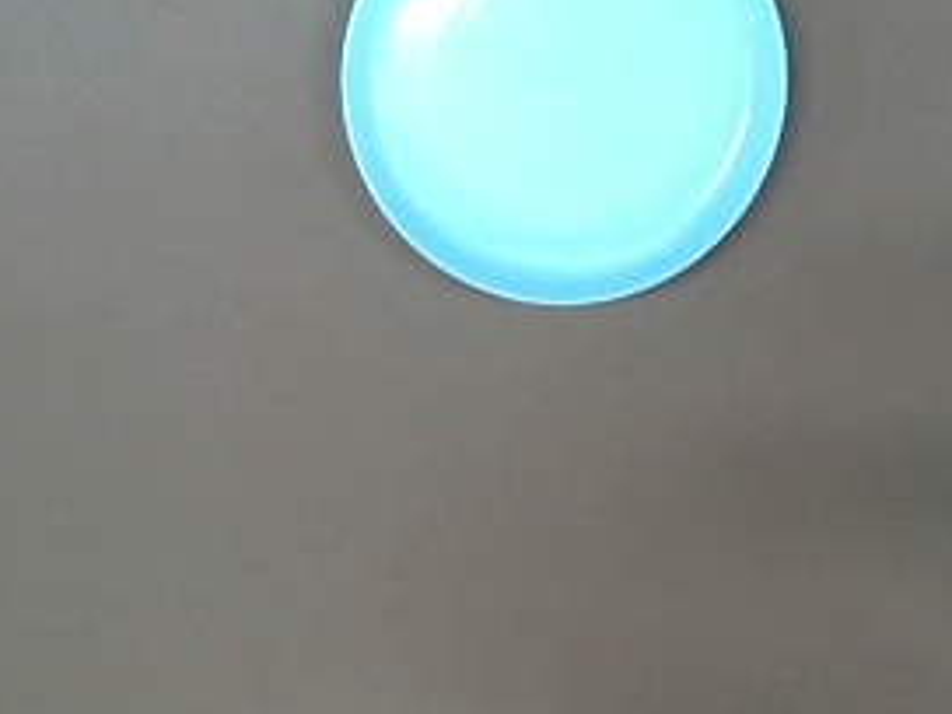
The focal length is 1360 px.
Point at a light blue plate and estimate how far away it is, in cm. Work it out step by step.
Position in the image: (565, 54)
Endpoints: (344, 80), (785, 80)
Size in the image = 785 - 344 = 441 px
Real size ≈ 18.4 cm
Depth = focal length * real size / size in the image = 1360 * 18.4 / 441 = 56.7 cm
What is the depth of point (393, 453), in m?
0.612
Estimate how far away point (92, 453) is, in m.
0.621
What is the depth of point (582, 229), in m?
0.587
